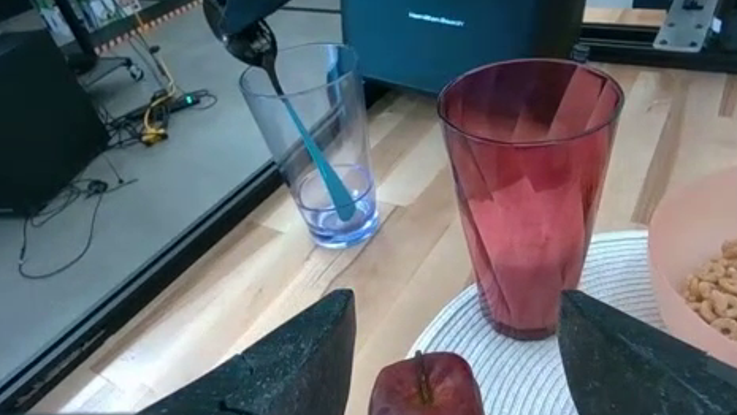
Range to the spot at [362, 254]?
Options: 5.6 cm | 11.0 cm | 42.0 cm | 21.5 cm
42.0 cm

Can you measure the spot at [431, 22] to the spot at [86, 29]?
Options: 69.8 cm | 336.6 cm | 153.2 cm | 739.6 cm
336.6 cm

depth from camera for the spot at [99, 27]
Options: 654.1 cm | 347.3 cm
347.3 cm

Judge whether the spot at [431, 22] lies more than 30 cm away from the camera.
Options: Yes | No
Yes

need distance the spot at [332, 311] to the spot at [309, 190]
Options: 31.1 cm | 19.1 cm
31.1 cm

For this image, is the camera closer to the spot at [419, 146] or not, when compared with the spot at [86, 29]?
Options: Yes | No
Yes

